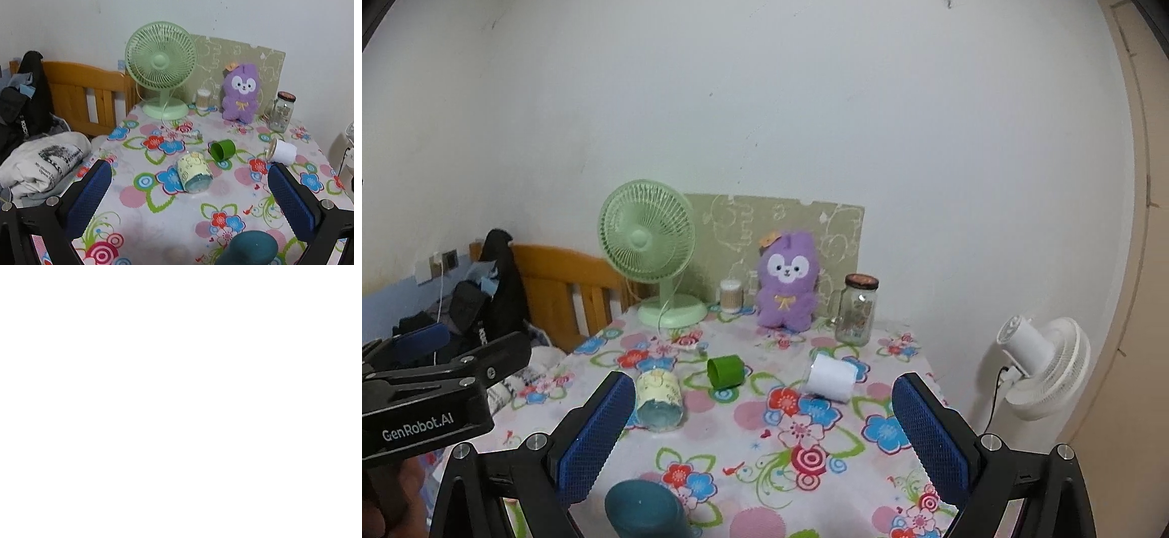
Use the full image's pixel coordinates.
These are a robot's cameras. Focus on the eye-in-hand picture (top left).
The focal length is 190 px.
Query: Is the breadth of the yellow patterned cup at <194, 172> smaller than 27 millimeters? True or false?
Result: false
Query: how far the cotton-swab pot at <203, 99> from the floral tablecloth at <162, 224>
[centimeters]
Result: ~51.7 centimeters
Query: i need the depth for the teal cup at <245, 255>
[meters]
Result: ~0.159 meters
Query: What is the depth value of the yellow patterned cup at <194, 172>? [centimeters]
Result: ~35.2 centimeters
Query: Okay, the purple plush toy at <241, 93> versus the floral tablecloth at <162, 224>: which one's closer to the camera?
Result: the floral tablecloth
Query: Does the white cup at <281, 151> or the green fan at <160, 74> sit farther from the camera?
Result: the green fan
